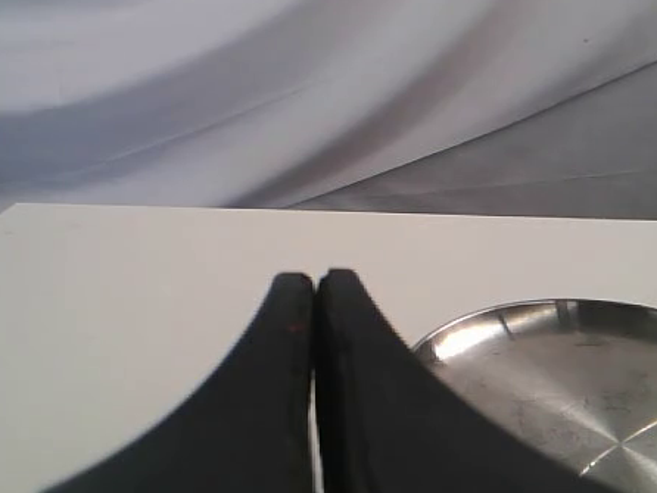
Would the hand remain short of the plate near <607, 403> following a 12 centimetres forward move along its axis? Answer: yep
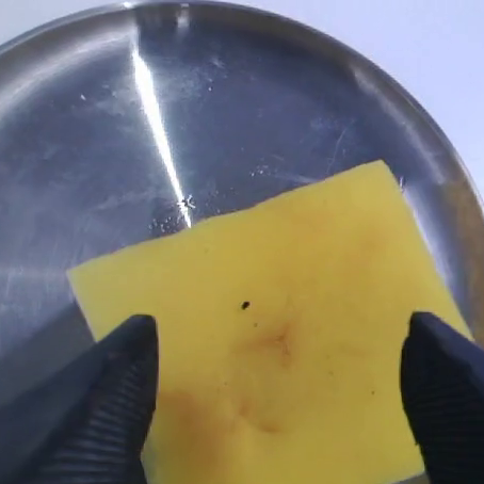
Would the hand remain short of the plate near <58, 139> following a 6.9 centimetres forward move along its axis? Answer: yep
